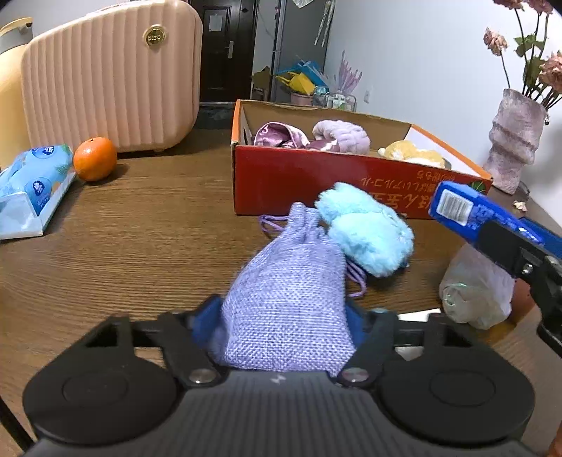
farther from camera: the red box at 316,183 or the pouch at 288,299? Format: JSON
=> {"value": "red box"}
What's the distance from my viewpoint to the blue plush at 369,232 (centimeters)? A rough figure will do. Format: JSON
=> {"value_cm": 17}
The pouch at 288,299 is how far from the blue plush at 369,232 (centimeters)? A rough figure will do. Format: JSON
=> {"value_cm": 8}
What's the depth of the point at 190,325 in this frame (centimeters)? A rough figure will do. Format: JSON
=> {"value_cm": 9}
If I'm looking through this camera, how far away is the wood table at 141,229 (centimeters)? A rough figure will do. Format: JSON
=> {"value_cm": 22}
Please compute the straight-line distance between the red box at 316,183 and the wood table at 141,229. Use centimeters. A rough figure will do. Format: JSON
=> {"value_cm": 17}
